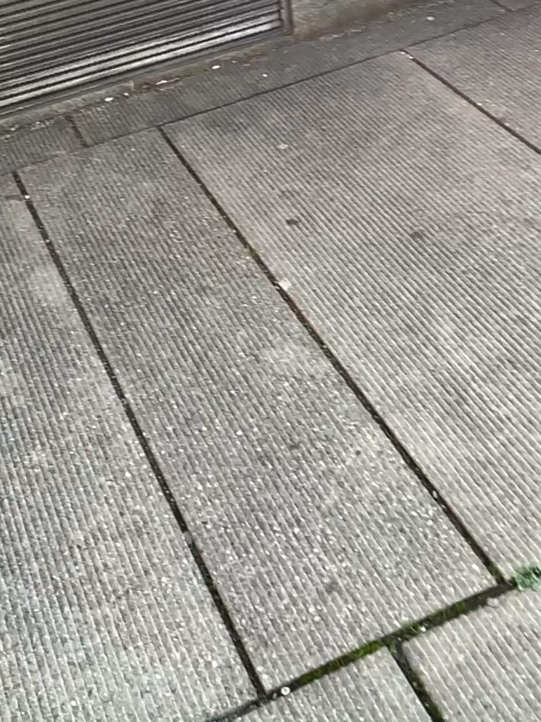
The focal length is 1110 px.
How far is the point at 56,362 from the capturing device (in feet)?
7.38

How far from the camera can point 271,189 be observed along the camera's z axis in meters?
2.63

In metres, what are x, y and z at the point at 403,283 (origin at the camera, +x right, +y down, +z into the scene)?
(0.27, -0.16, 2.29)

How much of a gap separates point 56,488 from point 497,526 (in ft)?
2.51

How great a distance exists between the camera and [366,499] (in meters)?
1.89

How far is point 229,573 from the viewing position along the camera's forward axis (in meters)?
1.81

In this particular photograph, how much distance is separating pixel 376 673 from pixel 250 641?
7.8 inches

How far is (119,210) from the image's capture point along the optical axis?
2663mm

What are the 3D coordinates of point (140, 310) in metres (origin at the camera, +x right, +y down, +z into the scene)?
(-0.27, -0.11, 2.35)

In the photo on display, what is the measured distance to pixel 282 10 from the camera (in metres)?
3.11

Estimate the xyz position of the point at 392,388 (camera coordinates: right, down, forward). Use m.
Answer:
(0.23, 0.05, 2.07)

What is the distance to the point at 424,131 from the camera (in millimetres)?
2753

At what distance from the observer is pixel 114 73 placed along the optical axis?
3.03 meters

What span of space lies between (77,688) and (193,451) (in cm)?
48

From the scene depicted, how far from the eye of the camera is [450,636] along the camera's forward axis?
1667 millimetres
